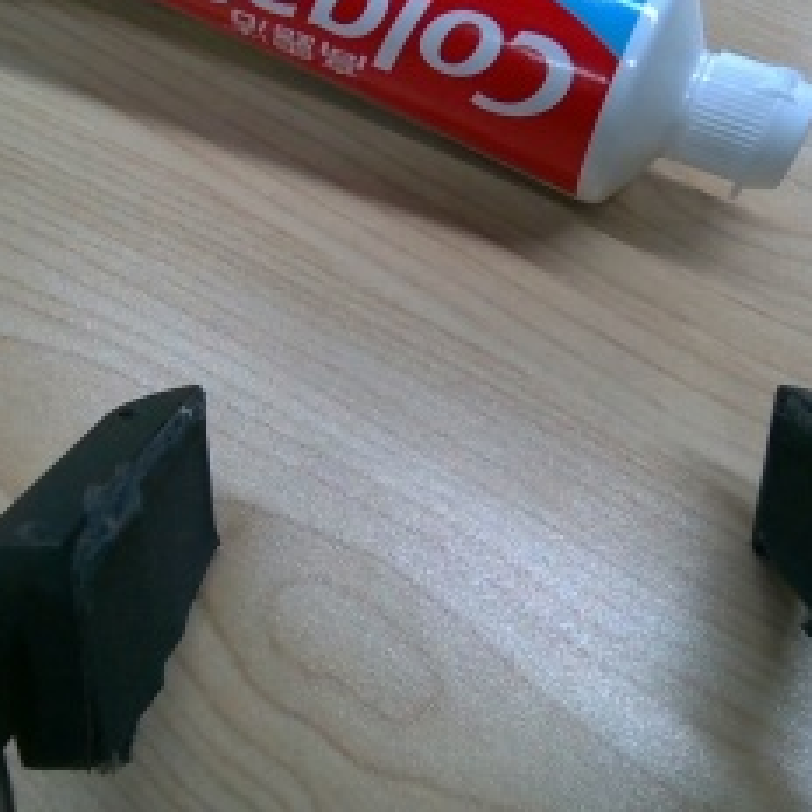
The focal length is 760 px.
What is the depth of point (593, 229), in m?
0.132
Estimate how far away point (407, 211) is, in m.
0.134
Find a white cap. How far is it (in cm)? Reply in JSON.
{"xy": [750, 103], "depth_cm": 11.1}
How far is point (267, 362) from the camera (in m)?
0.119
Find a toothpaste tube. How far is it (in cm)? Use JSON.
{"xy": [558, 68], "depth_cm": 10.7}
